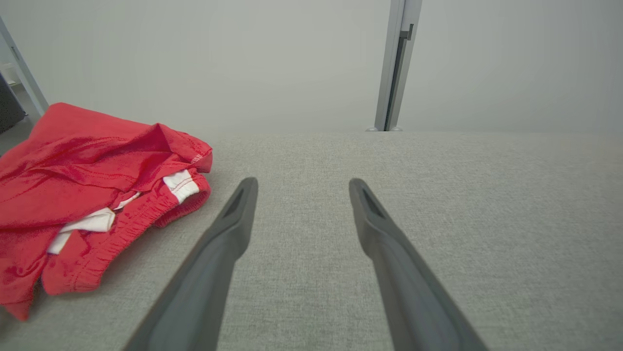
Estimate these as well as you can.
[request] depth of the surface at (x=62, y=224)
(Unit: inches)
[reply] 8.3 in, roughly.
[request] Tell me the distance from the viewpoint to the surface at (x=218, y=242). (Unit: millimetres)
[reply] It's about 74 mm away.
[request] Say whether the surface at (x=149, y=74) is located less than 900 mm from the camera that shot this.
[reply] Yes.
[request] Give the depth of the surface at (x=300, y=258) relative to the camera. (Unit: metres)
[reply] 0.200 m from the camera.
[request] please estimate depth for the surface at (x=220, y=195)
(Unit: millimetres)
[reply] 274 mm.
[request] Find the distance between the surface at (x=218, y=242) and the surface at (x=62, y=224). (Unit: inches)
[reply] Approximately 9.8 in.
